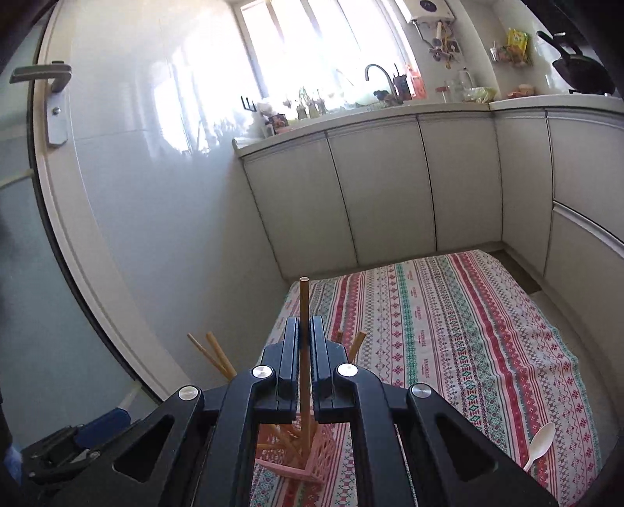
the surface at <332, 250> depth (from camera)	114.2 cm
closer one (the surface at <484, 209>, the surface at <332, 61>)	the surface at <484, 209>
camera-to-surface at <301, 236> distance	114.0 cm
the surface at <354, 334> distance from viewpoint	45.8 cm
